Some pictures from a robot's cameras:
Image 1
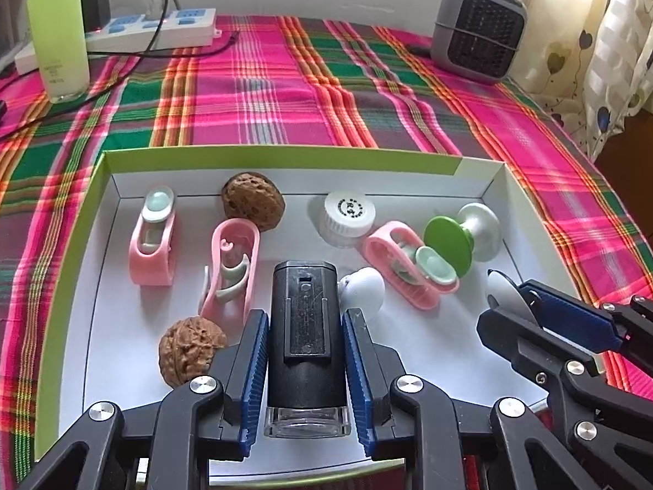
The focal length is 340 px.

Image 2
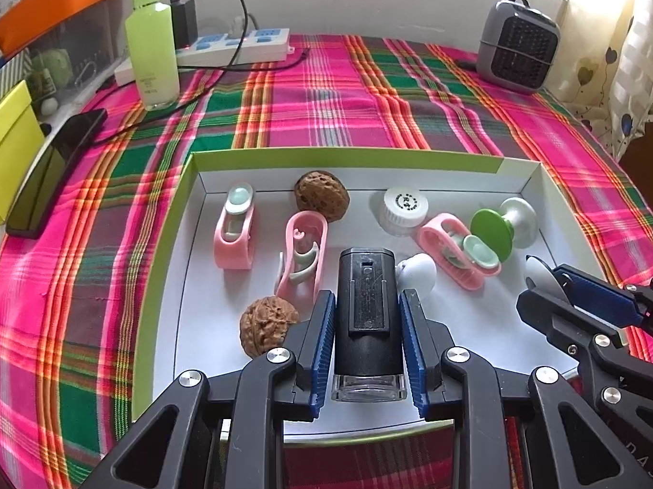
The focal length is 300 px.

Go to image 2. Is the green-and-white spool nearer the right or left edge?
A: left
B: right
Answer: B: right
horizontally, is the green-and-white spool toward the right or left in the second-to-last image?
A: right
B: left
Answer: A: right
